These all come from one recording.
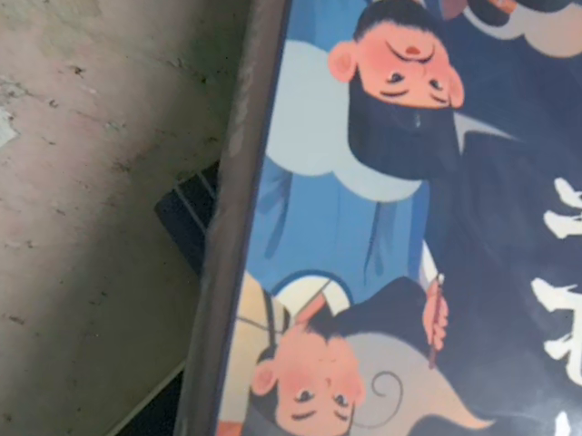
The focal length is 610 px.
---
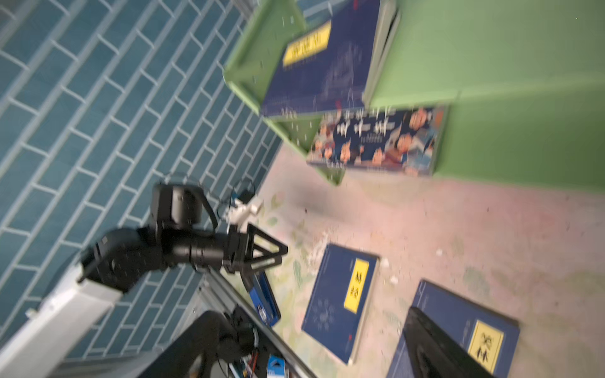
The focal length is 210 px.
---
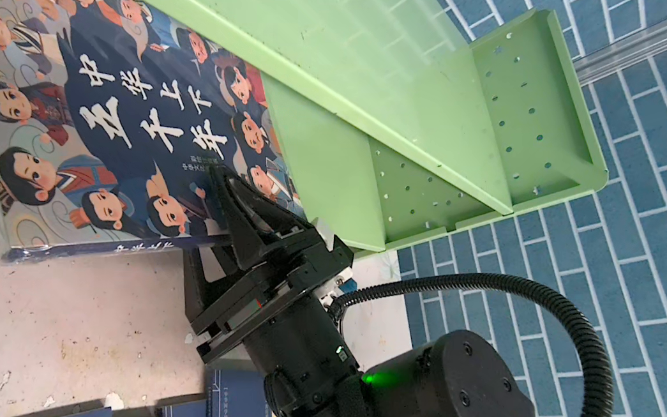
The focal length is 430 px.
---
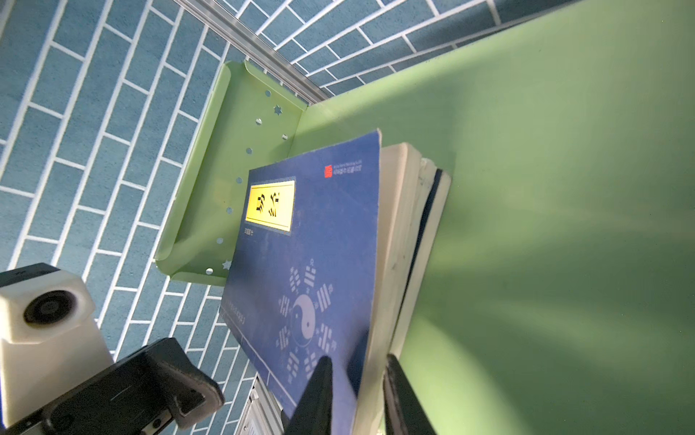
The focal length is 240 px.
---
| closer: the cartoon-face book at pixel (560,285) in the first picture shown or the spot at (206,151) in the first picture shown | cartoon-face book at pixel (560,285) in the first picture shown |
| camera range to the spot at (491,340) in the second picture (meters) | 0.299 |
